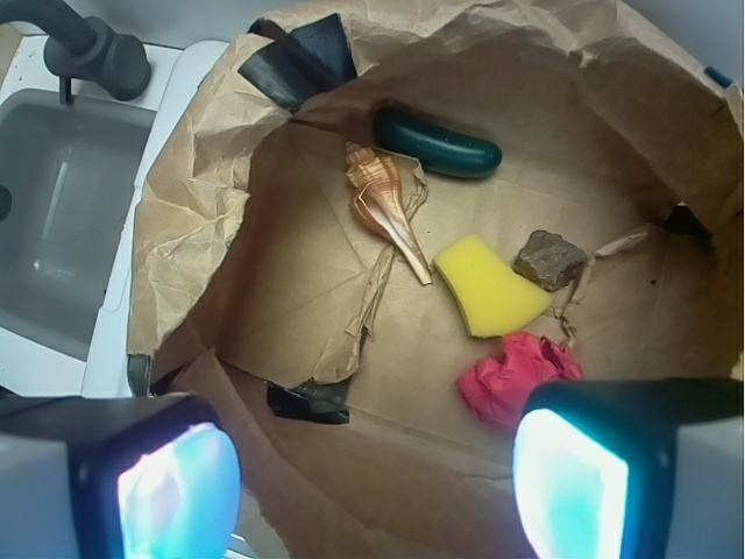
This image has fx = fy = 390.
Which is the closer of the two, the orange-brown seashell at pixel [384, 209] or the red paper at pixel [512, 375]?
the red paper
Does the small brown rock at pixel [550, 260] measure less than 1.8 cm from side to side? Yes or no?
no
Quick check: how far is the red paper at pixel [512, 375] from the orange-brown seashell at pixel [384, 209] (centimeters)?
about 10.4 cm
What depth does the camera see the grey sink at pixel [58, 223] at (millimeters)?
about 333 mm
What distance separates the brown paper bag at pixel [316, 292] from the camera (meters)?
about 0.227 m
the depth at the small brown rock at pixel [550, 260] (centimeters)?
about 18.6 cm
